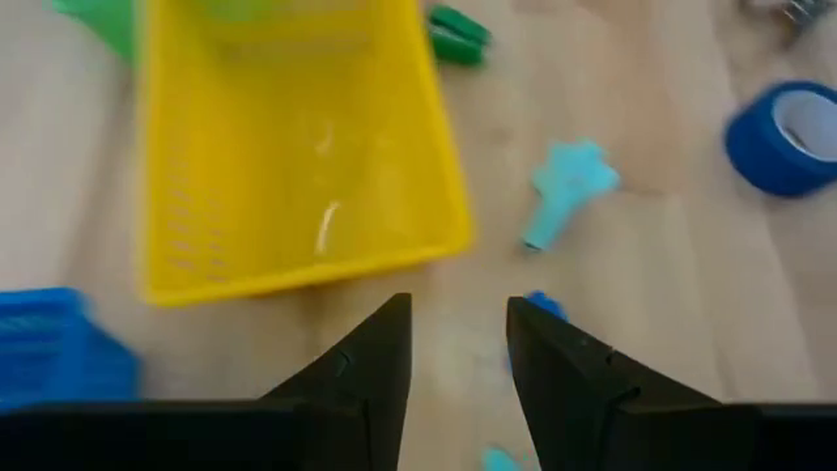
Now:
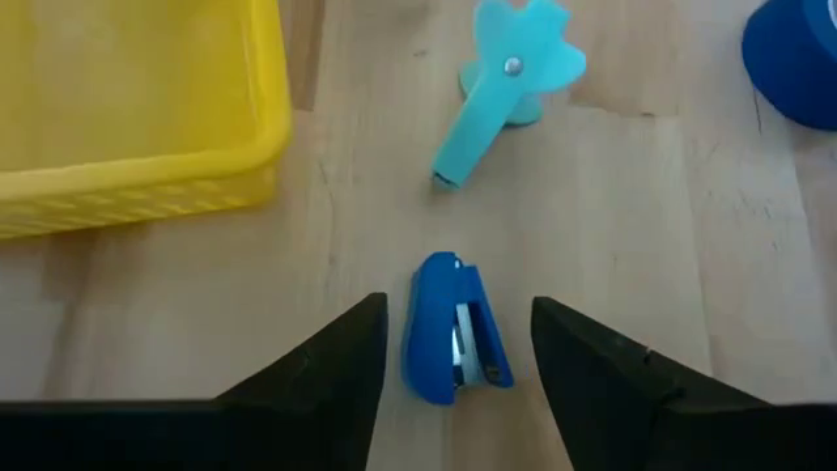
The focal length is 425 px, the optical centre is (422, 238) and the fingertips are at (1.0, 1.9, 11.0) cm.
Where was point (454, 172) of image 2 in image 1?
[540, 242]
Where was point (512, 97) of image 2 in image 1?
[574, 200]
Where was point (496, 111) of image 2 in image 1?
[564, 207]
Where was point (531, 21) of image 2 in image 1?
[582, 157]
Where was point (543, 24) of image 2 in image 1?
[589, 158]
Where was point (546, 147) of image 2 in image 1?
[595, 220]
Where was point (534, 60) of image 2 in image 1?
[585, 178]
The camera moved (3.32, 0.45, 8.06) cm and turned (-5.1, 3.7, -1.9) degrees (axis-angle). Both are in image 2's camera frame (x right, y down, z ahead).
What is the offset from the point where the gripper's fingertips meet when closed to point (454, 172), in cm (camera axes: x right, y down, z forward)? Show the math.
In image 1: (540, 242)
Lens distortion: small
Corrected for the turn = (540, 242) rotated by (5.1, -3.7, 1.9) degrees = (512, 208)
Disparity in x = 512 - 454 = 58 px
Pixels from centre = 512 - 422 = 90 px
Depth = (focal length × move right - pixels from centre × move ahead) / disparity = (425 × 3.32 - 90 × 8.06) / 58 = (1411 - 725.4) / 58 = 685.6 / 58 = 11.8 cm
Right of the camera = (x - centre x) × depth / focal length = (454 - 422) × 11.8 / 425 = 0.9 cm
Down from the camera = (y - centre y) × depth / focal length = (172 - 238) × 11.8 / 425 = -1.8 cm
Offset = (right, down, depth) - fingertips = (0.9, -1.8, 11.8) - (1.0, 1.9, 11.0) = (-0.1, -3.7, 0.8) cm
Between the fingers? no
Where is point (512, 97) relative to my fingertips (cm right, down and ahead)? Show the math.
In image 1: (574, 200)
Lens distortion: small
Corrected for the turn = (574, 200) rotated by (5.1, -3.7, 1.9) degrees = (547, 167)
Disparity in y = 167 - 97 = 70 px
Pixels from centre = 167 - 238 = -71 px
Depth = (focal length × move down - pixels from centre × move ahead) / disparity = (425 × 0.45 - (-71) × 8.06) / 70 = (191.25 - (-572.26)) / 70 = 763.51 / 70 = 10.9 cm
Right of the camera = (x - centre x) × depth / focal length = (512 - 422) × 10.9 / 425 = 2.3 cm
Down from the camera = (y - centre y) × depth / focal length = (97 - 238) × 10.9 / 425 = -3.6 cm
Offset = (right, down, depth) - fingertips = (2.3, -3.6, 10.9) - (1.0, 1.9, 11.0) = (1.3, -5.5, -0.1) cm
Between the fingers? no
